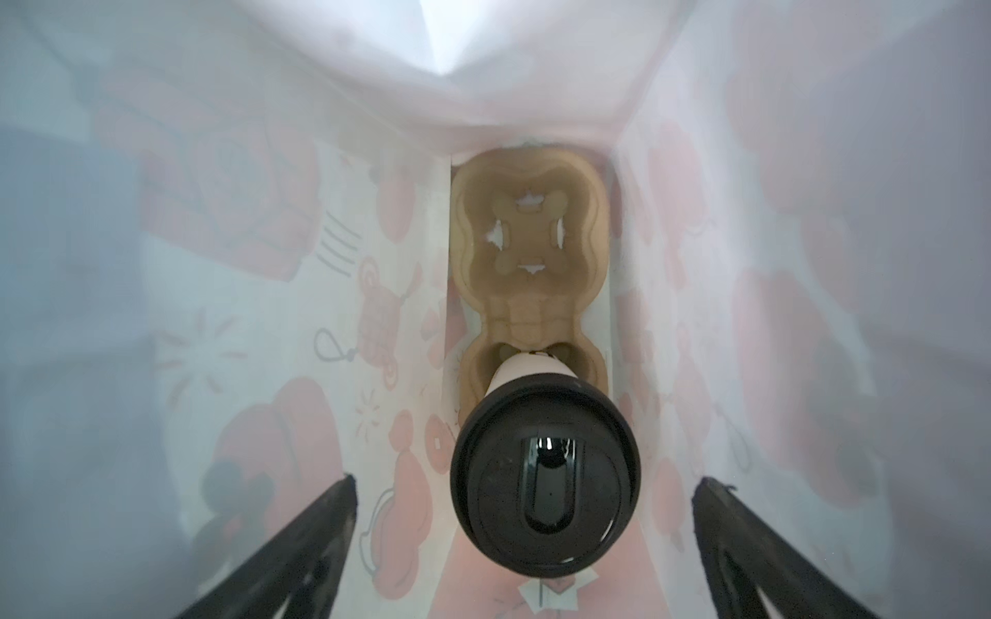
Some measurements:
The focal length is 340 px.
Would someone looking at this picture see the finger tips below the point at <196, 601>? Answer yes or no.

no

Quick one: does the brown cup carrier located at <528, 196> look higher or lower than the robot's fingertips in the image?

higher

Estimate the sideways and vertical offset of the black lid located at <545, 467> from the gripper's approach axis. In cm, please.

right by 1.1 cm, then down by 3.6 cm

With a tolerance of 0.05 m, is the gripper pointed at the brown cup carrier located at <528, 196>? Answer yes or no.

yes

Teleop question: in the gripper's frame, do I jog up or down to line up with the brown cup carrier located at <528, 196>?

up

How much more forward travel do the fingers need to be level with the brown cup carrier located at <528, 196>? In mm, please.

200 mm

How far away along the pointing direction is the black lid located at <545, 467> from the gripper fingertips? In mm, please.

37 mm

